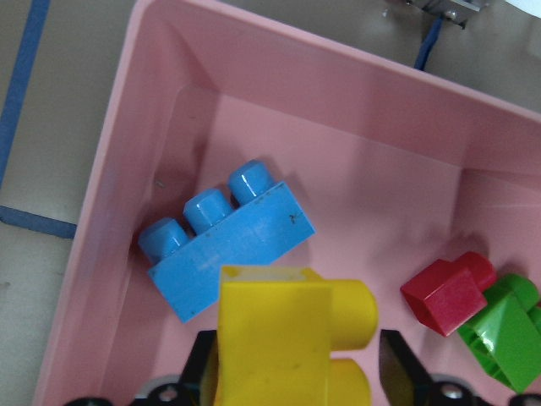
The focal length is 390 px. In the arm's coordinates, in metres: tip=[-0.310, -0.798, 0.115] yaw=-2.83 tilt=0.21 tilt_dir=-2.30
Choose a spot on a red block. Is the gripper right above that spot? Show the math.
Red block: pixel (444, 296)
Where the gripper would land: (303, 345)
Offset right in the image ≈ 0.120 m
Offset up in the image ≈ -0.008 m (measured parallel to the ground, though from here the point appears above the landing spot)
Image right, in the arm's axes = (cos(yaw), sin(yaw)) = (cos(-2.83), sin(-2.83)) = (-0.952, -0.307)
Image up, in the arm's axes = (-sin(yaw), cos(yaw)) = (0.307, -0.952)
Move = offset right × image right + offset up × image up = 0.120 × (-0.952, -0.307) + (-0.008) × (0.307, -0.952) = (-0.117, -0.029) m
Target = tip + move = (-0.310, -0.798) + (-0.117, -0.029) = (-0.427, -0.827) m
Distance to move = √((-0.117)² + (-0.029)²) = 0.121 m
Lined up (within 0.02 m)? 0.121 ≥ 0.02, so no
